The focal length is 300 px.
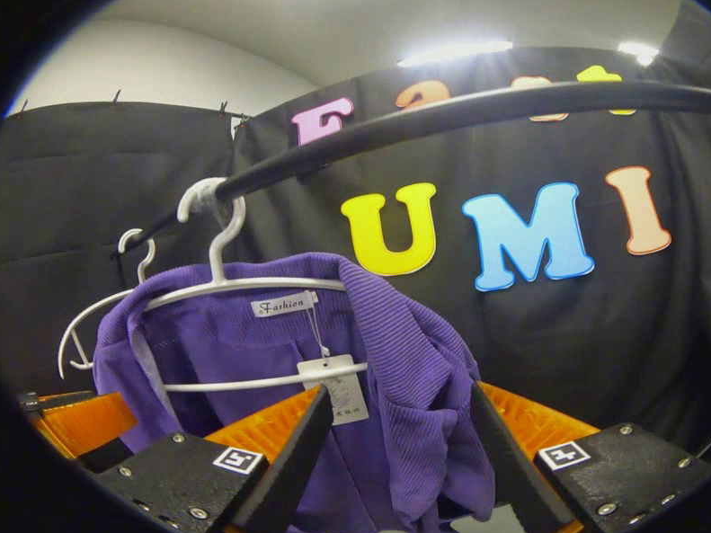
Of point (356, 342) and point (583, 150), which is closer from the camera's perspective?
point (356, 342)

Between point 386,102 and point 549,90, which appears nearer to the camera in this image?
point 549,90

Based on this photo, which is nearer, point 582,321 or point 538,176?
point 582,321

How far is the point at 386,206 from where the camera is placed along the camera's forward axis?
0.94 metres

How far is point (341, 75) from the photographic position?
2503 mm

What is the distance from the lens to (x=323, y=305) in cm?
23.5

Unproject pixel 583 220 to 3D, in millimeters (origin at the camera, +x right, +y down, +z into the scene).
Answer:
(648, -147, 625)

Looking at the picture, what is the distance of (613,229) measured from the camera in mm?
576

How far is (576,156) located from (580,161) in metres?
0.02

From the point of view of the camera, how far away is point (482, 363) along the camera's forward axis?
2.449 feet

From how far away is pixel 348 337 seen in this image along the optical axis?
238 mm

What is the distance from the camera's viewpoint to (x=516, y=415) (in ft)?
0.32

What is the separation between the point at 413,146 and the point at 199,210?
33.96 inches

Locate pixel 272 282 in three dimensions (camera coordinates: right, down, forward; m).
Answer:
(-0.064, 0.014, 0.214)

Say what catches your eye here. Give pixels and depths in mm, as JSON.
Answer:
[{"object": "paper tag", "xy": [340, 386], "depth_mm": 238}]

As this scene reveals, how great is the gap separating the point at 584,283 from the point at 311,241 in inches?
36.36

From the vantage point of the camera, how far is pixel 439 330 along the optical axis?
0.747 feet

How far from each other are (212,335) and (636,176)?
1.09 meters
